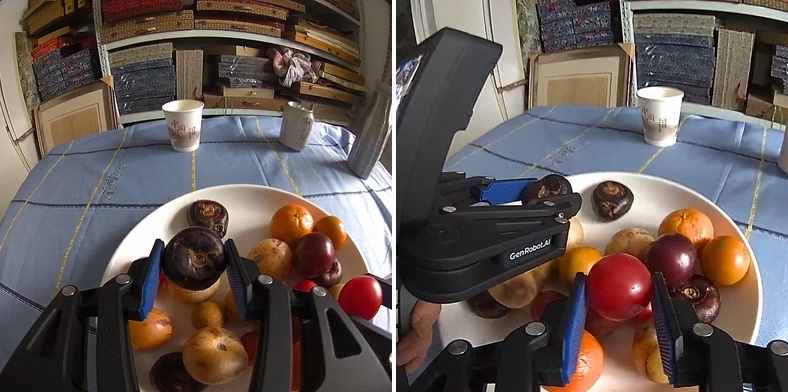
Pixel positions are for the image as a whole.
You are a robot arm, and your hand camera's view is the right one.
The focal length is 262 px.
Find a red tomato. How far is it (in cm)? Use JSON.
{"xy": [619, 286], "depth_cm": 10.7}
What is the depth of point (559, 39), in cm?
126.4
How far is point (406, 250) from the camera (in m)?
0.066
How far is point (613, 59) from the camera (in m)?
1.093
